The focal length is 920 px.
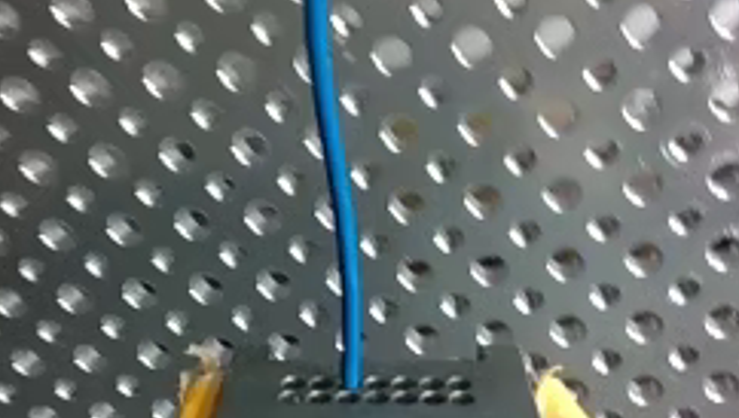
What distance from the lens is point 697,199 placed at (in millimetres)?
236

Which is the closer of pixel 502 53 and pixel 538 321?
pixel 502 53

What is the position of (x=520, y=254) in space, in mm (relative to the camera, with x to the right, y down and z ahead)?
(40, 12, 246)

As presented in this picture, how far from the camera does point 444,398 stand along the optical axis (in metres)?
0.120

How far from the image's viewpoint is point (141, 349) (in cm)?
27.0

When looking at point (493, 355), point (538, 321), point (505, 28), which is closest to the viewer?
point (493, 355)

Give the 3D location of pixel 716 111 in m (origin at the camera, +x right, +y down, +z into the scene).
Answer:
(0.085, -0.024, 0.229)

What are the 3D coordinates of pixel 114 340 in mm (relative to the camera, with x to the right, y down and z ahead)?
(-75, 39, 269)

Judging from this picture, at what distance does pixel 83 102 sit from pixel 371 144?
77mm

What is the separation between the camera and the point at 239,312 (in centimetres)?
26.3

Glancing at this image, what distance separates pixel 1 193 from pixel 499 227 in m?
0.138

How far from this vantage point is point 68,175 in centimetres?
25.4

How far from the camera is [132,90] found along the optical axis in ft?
0.800

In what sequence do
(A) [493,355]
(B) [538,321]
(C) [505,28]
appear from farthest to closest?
(B) [538,321] → (C) [505,28] → (A) [493,355]

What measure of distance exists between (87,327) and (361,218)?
0.296ft

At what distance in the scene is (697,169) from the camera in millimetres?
233

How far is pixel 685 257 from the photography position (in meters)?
0.241

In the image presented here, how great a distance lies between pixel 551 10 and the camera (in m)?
0.226

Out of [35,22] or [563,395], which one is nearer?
[563,395]

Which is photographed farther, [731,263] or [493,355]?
[731,263]

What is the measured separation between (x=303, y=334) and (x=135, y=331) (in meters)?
0.050

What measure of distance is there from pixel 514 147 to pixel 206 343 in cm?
10.5
